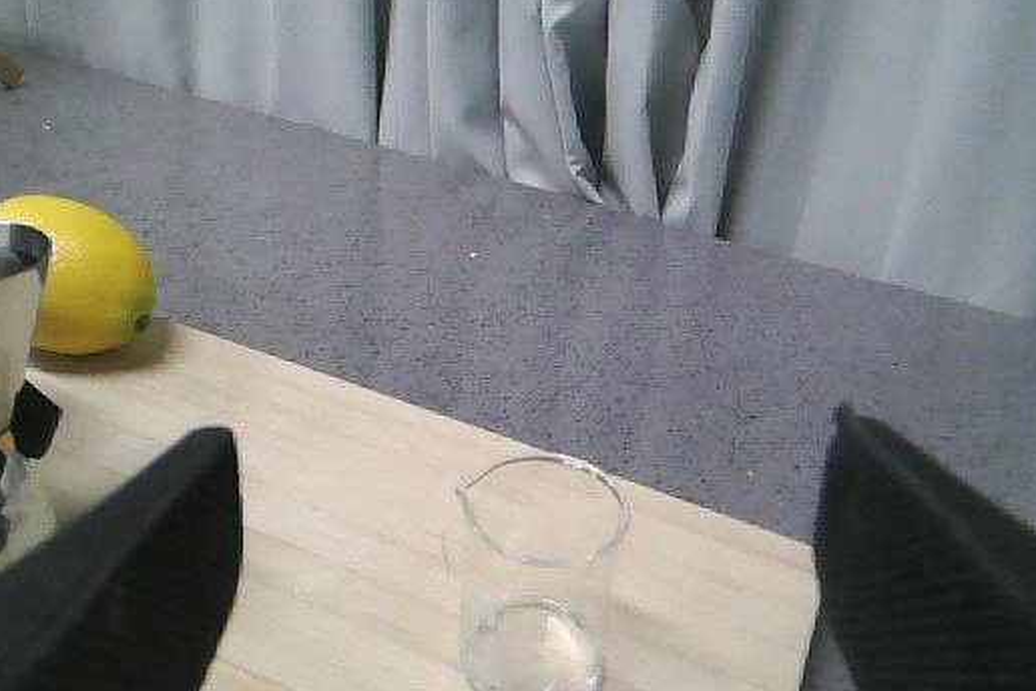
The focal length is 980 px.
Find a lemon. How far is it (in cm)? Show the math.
Location: (99, 294)
Endpoints: (55, 197), (108, 349)
Apparent size = √((108 − 55)² + (349 − 197)²) = 161 px
Actual size ≈ 6.9 cm
Distance = focal length × actual size ÷ apparent size = 980 × 6.9 ÷ 161 = 42.0 cm
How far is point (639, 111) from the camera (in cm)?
66.8
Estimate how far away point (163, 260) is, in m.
0.569
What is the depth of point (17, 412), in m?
0.303
